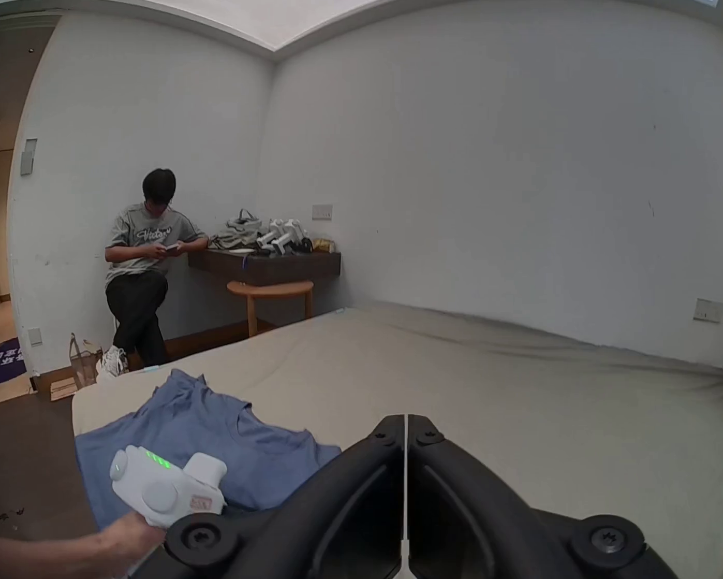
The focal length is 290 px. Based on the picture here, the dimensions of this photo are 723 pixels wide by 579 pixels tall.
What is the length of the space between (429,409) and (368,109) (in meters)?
1.625

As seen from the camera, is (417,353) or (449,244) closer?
(417,353)

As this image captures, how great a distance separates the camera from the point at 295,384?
0.738 metres

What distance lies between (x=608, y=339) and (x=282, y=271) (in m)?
1.583

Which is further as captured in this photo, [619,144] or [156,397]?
[619,144]

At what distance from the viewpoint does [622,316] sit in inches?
35.82

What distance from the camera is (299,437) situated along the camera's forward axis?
1.740ft

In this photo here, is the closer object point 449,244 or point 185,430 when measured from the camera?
point 185,430

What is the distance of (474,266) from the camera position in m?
1.306

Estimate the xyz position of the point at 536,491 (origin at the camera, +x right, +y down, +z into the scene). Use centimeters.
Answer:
(28.6, 34.9, 36.0)

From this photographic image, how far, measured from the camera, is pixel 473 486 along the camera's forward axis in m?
0.060

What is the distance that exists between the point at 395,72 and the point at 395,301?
1340 millimetres

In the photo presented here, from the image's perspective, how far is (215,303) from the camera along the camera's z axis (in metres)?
2.131

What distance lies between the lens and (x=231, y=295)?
7.315 ft

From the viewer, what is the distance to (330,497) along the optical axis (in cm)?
6.2

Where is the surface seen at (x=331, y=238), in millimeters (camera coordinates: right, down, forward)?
(-191, -316, 1816)

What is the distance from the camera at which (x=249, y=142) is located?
206.0 centimetres

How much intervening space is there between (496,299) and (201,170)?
2059 millimetres

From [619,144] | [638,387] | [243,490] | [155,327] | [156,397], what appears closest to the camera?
[243,490]

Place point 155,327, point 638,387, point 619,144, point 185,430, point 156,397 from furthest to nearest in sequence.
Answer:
point 155,327 > point 619,144 > point 638,387 > point 156,397 > point 185,430

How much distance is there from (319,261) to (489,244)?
0.921 m

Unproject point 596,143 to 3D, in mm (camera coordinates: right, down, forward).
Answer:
(982, -646, 877)

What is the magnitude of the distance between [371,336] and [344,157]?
1.144m
